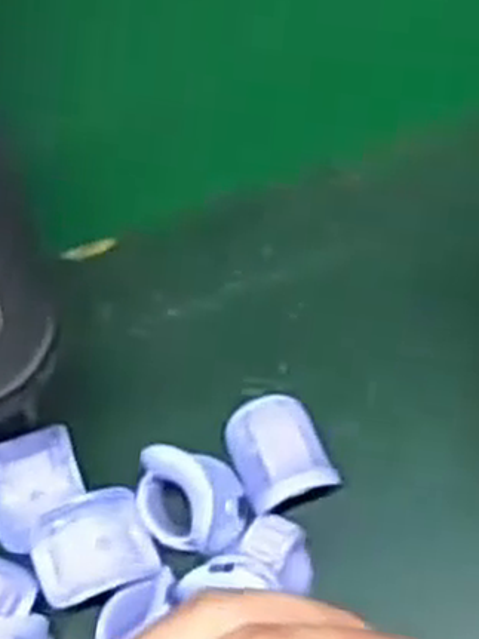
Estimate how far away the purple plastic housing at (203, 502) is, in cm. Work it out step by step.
Opposite edges: (178, 447), (178, 551)
True size ≈ 3.4 cm
Size in the image = 551 − 447 = 104 px
Focal length ≈ 1170 px
Distance from the camera = focal length × true size / size in the image = 1170 × 3.4 / 104 = 38.2 cm
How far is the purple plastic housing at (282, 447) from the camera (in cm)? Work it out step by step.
Opposite edges: (255, 397), (299, 501)
True size ≈ 3.7 cm
Size in the image = √((299 − 255)² + (501 − 397)²) = 113 px
Distance from the camera = focal length × true size / size in the image = 1170 × 3.7 / 113 = 38.3 cm
